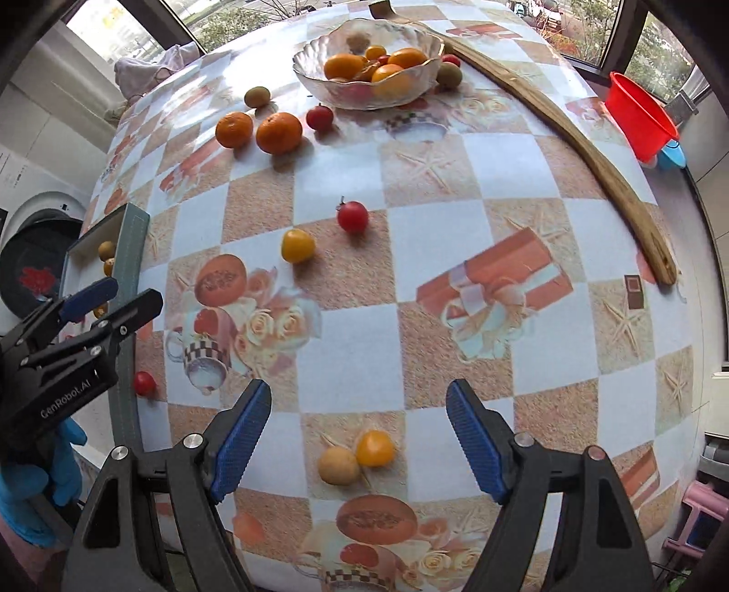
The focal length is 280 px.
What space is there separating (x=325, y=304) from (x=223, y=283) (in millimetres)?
87

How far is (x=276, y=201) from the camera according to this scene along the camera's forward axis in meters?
0.20

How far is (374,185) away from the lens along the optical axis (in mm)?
182

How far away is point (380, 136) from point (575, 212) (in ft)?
0.52

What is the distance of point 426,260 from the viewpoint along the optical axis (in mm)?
166

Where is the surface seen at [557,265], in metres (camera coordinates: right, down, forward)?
(0.129, -0.030, 0.147)

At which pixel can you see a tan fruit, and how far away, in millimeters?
(338, 465), 137 millimeters

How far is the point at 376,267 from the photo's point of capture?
172 mm

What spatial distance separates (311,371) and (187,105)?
41.7 centimetres

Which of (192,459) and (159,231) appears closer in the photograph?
(192,459)

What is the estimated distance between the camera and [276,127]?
176mm

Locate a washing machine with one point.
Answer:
(32,255)

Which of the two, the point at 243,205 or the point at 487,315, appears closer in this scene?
the point at 487,315

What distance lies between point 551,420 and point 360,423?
0.12 metres

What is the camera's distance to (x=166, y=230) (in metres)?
0.22

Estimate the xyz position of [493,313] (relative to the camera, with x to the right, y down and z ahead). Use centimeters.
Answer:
(8.1, 0.2, 15.2)

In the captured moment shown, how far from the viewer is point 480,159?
16.8cm

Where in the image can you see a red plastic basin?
[638, 119]

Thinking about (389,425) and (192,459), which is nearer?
(192,459)

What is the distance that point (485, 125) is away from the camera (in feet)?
0.56

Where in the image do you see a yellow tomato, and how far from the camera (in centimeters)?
(375, 447), 14.0 centimeters
